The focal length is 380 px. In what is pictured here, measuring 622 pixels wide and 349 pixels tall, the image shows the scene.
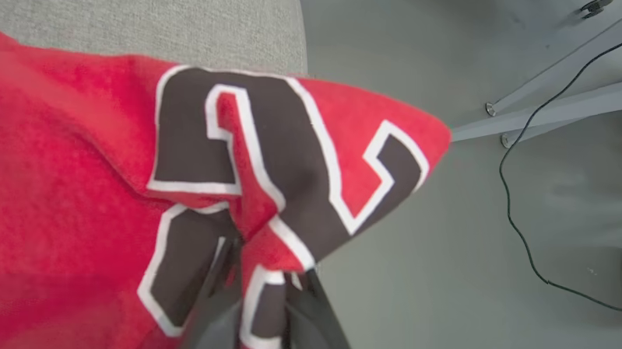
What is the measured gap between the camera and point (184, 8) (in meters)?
0.229

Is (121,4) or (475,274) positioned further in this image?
(475,274)

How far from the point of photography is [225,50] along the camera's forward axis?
0.787 ft

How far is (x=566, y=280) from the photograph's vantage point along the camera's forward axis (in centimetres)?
112.5

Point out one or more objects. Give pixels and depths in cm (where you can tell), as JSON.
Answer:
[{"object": "black cable", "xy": [525, 241]}, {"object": "floor", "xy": [412, 274], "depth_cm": 84.3}]

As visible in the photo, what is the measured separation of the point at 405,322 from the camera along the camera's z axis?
802 mm

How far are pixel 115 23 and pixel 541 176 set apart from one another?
1237mm

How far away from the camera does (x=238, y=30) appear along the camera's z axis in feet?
0.828

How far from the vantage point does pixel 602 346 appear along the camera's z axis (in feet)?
3.759

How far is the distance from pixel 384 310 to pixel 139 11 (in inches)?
28.28

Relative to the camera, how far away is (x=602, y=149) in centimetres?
136.3

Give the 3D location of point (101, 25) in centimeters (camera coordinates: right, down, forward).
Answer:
(-11.0, -7.9, 19.2)

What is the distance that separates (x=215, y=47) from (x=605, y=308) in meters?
1.394

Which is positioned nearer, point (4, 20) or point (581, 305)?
point (4, 20)

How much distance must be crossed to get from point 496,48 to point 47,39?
1257mm

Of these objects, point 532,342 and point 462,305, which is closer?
point 462,305

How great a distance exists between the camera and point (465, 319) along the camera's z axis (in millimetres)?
925

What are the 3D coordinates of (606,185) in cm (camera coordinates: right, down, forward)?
(91.6, 3.8, 133.2)
